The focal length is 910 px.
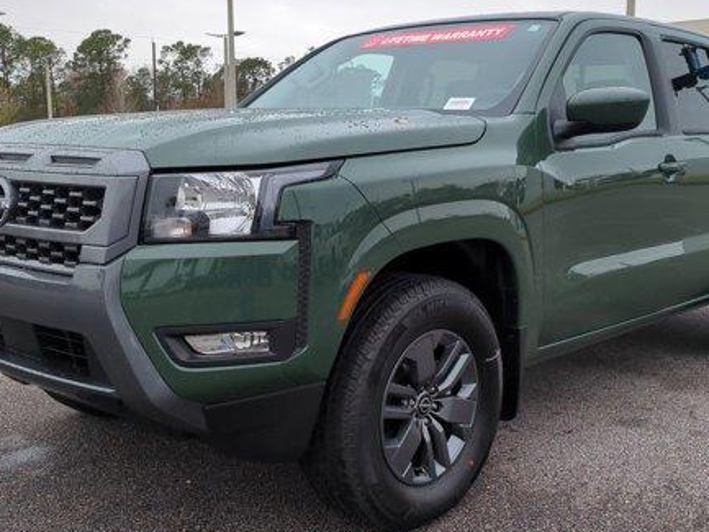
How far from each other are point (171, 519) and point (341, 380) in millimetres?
849

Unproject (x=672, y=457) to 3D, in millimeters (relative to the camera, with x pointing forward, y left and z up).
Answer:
(3614, -1263, -762)

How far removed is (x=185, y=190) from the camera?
2.52 metres

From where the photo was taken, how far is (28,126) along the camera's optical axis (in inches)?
125

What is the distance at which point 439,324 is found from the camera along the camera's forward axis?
294 centimetres

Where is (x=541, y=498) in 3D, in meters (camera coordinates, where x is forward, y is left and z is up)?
(3.23, -0.66, -0.82)

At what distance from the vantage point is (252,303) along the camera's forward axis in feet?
8.12

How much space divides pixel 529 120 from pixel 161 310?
62.8 inches

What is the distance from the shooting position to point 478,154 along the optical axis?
3.09m

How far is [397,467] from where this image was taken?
113 inches

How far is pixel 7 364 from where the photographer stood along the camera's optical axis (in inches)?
114

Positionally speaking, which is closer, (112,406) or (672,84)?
(112,406)

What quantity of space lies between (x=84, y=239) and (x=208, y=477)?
125 cm

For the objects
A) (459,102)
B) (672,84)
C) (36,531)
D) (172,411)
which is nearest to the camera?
(172,411)

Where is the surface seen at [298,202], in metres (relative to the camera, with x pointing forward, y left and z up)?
(2.52, 0.15, 0.18)

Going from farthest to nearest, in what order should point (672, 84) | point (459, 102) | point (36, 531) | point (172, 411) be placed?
point (672, 84) → point (459, 102) → point (36, 531) → point (172, 411)

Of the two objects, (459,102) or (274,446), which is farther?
(459,102)

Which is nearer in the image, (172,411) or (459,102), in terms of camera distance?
(172,411)

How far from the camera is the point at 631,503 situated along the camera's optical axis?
3170 millimetres

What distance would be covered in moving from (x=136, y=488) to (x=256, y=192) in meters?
1.40

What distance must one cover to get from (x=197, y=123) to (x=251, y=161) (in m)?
0.32

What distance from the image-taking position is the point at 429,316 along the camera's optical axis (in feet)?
9.45

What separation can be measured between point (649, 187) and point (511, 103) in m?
0.89
